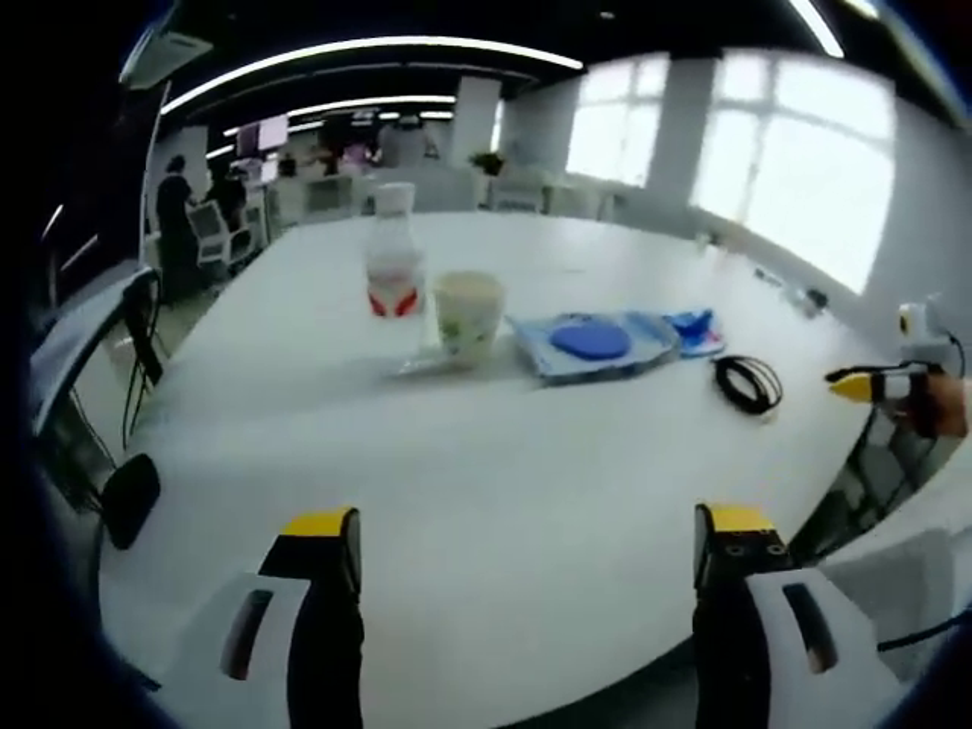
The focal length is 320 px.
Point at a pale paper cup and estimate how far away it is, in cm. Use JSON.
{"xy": [471, 296], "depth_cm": 27.5}
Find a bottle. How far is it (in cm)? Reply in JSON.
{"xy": [392, 257], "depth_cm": 23.7}
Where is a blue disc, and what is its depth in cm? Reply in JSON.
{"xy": [593, 342], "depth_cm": 37.8}
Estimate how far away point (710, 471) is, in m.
0.251
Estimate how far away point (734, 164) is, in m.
1.774
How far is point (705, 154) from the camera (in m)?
1.983
